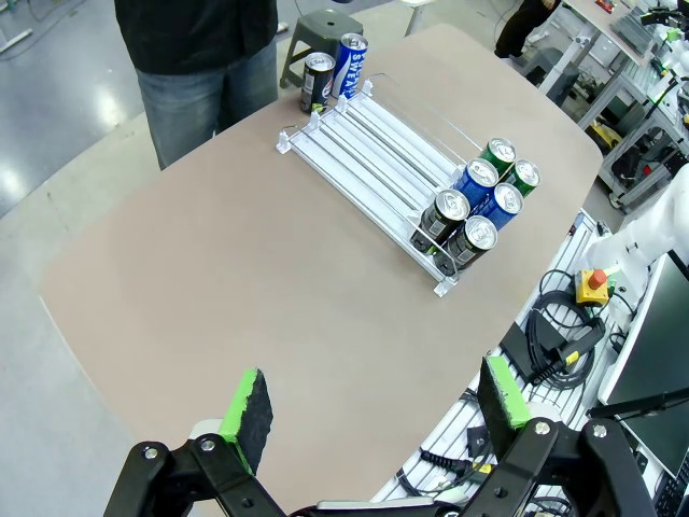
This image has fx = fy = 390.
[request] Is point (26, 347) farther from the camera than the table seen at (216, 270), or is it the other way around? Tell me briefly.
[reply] Point (26, 347) sits farther back.
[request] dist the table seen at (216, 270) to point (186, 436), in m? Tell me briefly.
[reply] They're about 0.243m apart.
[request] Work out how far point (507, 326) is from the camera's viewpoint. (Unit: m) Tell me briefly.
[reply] It's about 0.615m away.
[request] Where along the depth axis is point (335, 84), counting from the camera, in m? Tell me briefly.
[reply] Depth: 0.699m.
